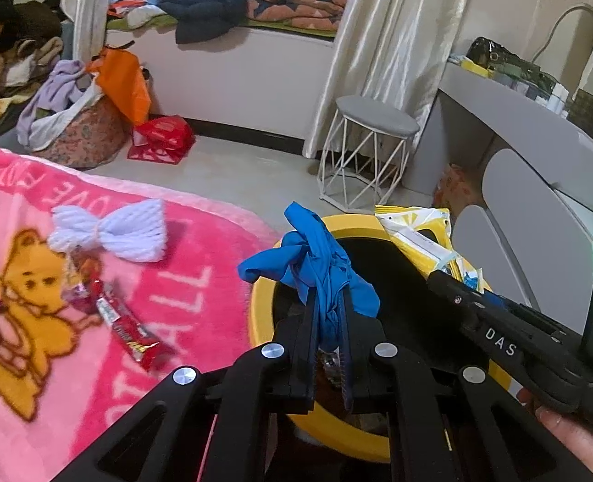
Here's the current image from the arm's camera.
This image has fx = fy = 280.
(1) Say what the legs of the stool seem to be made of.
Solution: Thin metal rods or wire
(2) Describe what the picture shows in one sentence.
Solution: A black gripper holds a crumpled blue item over a yellow-rimmed black bin, beside a pink blanket with a bear design, in a room with a stool, a curtain and piles of clothes.
(3) From this vantage point, how far off is the red bag near (161, 144)?
Solution: About 123.9 centimetres from the camera.
